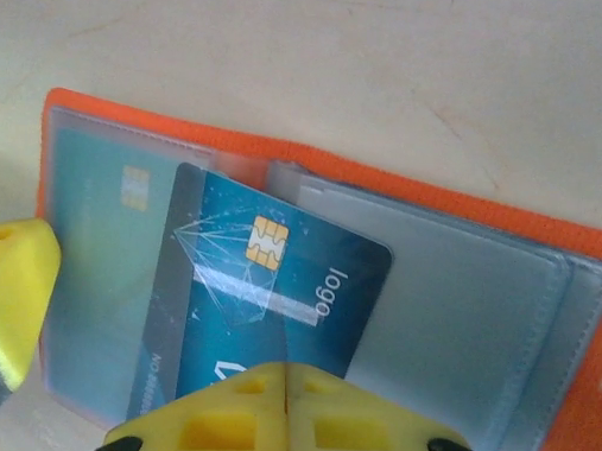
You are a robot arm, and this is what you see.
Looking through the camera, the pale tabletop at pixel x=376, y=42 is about 9.8 cm away.
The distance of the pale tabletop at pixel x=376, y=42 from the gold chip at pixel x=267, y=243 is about 5.0 cm.
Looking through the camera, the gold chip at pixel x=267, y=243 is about 11.0 cm away.
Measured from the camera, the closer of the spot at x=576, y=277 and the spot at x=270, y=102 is the spot at x=576, y=277.
